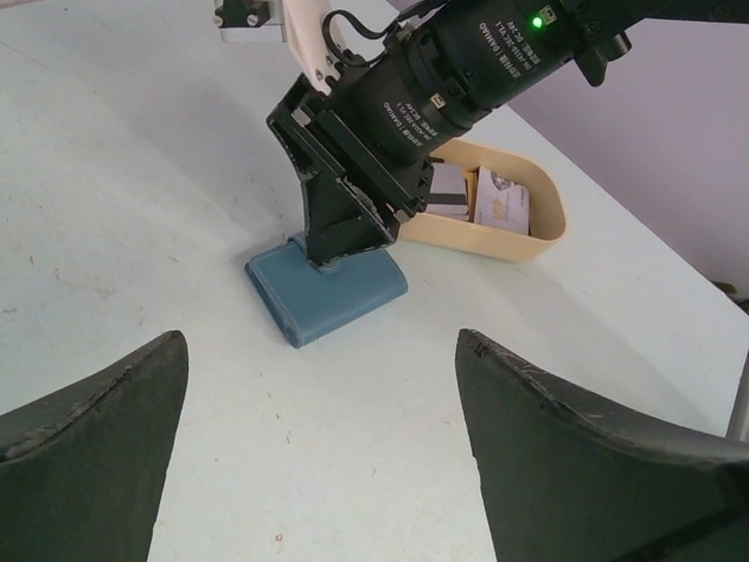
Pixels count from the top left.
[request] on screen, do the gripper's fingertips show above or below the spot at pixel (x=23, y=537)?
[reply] Above.
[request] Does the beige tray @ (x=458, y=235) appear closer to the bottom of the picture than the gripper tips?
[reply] No.
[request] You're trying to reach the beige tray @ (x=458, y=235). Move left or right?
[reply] Right.
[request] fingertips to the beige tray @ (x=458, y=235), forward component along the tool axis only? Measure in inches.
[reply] 8.6 inches.
